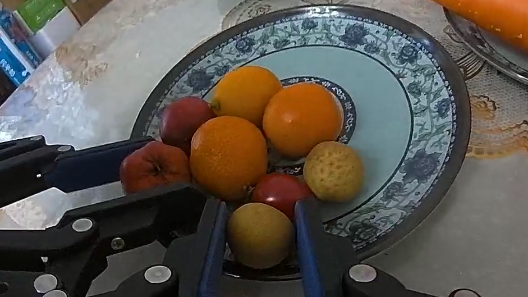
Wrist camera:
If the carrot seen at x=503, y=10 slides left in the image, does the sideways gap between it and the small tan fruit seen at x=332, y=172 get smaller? yes
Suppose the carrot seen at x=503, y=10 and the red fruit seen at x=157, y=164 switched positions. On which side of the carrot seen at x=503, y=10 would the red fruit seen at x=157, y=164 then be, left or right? right
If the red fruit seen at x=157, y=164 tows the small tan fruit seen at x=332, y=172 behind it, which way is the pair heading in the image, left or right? left
